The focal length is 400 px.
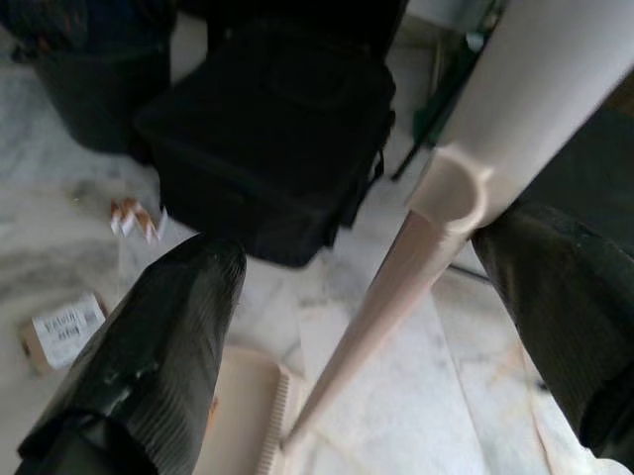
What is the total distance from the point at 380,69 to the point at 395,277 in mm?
837

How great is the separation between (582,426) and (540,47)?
62 mm

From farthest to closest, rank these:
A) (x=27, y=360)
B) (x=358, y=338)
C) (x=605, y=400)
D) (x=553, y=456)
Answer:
1. (x=553, y=456)
2. (x=27, y=360)
3. (x=358, y=338)
4. (x=605, y=400)

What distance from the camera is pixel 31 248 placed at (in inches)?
29.68

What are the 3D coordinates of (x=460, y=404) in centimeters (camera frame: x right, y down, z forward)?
(27.0, 33.1, 76.5)

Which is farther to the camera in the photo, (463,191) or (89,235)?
(89,235)

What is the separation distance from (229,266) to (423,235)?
0.045 m

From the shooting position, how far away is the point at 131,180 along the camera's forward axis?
866mm

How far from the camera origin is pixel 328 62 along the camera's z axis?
0.849 m

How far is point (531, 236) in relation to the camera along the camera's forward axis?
0.077 metres

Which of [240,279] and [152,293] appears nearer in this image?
[152,293]

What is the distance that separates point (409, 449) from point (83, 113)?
0.886 m

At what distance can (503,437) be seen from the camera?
751 millimetres

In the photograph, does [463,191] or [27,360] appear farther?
[27,360]

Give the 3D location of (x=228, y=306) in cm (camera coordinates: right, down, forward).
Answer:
(-1.9, 1.5, 8.3)

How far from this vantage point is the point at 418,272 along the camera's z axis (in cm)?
10.7

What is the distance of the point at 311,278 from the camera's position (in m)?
0.828

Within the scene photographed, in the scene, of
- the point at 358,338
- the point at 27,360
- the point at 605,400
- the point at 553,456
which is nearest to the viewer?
the point at 605,400

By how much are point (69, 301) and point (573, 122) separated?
816mm

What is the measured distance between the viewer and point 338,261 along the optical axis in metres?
0.861

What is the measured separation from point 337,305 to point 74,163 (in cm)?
63.9

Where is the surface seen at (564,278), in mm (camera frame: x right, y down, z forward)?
(41, 8, 67)

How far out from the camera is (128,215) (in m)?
0.790
